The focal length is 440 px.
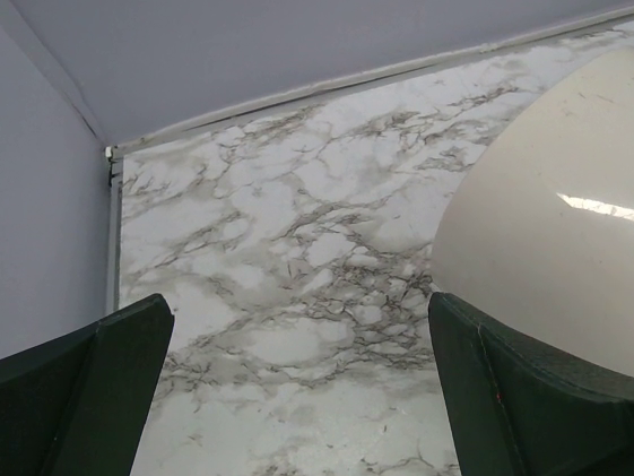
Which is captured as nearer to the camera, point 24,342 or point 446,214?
point 446,214

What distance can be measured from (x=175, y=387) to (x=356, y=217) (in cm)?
28.3

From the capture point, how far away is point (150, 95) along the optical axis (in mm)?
652

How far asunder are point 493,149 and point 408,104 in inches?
14.90

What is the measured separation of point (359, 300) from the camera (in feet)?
1.606

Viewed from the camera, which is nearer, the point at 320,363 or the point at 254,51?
the point at 320,363

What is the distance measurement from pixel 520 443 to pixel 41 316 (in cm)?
49.5

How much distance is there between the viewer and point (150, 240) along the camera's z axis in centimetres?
57.7

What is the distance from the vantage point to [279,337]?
48.1 cm

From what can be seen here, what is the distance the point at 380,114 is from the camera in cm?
63.1

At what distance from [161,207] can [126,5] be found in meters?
0.253

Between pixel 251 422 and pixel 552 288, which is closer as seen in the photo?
pixel 552 288

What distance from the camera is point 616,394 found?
0.064 metres

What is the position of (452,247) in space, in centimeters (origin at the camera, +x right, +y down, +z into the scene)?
(9.4, 0.6, 30.6)

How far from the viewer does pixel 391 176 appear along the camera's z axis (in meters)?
0.571

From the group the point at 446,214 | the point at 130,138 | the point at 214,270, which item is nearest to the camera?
the point at 446,214

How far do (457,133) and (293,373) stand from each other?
37.5 centimetres

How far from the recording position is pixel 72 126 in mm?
623

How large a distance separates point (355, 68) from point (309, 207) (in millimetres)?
258

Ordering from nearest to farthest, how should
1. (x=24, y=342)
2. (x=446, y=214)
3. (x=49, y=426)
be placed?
(x=49, y=426) → (x=446, y=214) → (x=24, y=342)

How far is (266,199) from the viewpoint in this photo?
22.96 inches

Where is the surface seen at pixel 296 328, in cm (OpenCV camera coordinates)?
(-2.2, 9.9, 48.4)

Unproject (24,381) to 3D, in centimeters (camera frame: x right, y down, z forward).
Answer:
(-5.2, 2.6, 7.8)
